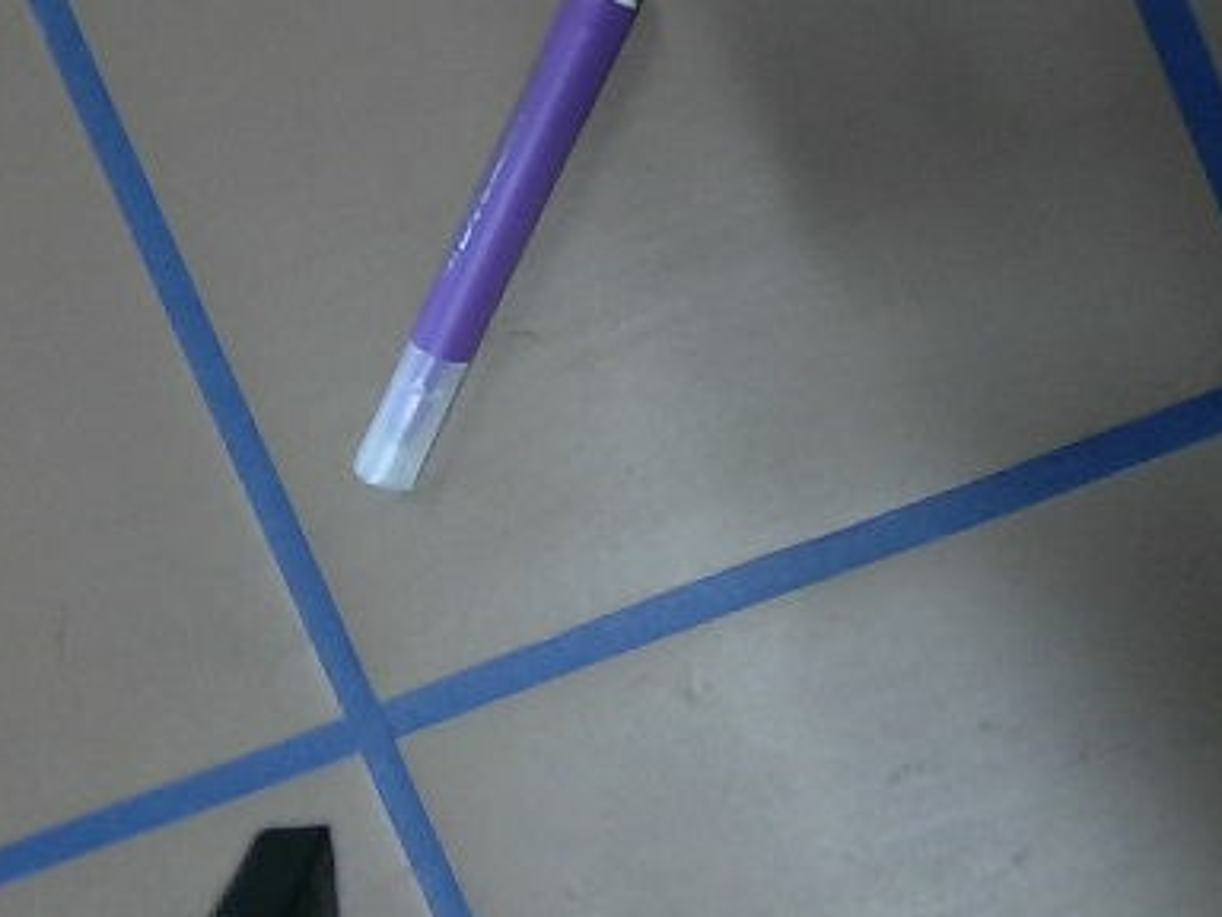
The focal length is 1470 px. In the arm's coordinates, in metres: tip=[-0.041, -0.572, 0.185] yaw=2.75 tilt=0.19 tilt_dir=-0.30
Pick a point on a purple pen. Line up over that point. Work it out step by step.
Purple pen: pixel (590, 27)
Spot straight below the gripper: (880, 463)
Gap right in the picture: about -0.065 m
Gap up in the picture: about 0.101 m
Picture right, in the arm's axes = (cos(yaw), sin(yaw)) = (cos(2.75), sin(2.75)) = (-0.924, 0.382)
Picture up, in the arm's axes = (-sin(yaw), cos(yaw)) = (-0.382, -0.924)
Move = gap right * picture right + gap up * picture up = -0.065 * (-0.924, 0.382) + 0.101 * (-0.382, -0.924) = (0.021, -0.118) m
Target = tip + move = (-0.041, -0.572) + (0.021, -0.118) = (-0.020, -0.690) m
Length of the move = sqrt(0.021^2 + (-0.118)^2) = 0.120 m
Lined up to begin with (within 0.02 m)? 0.120 >= 0.02, so no
